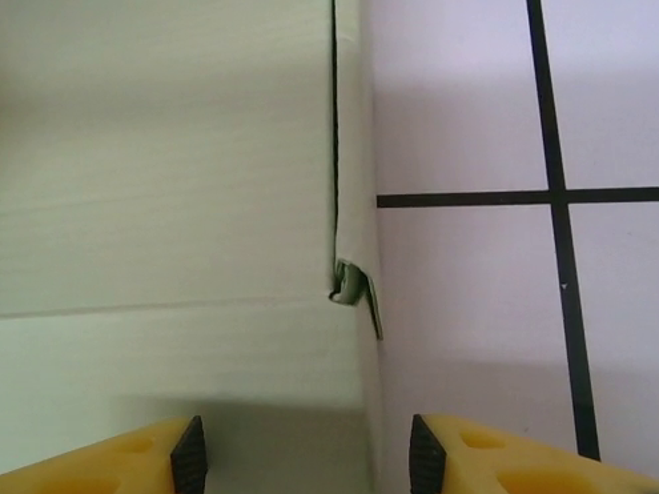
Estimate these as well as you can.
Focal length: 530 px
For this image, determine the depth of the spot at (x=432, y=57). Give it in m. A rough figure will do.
0.16 m
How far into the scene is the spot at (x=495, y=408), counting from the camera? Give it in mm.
111 mm
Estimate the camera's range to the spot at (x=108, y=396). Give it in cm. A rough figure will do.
11 cm
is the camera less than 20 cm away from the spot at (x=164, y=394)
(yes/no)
yes
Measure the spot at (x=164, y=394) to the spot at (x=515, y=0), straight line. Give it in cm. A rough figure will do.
15 cm
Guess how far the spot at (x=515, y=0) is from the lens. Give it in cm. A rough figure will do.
16 cm
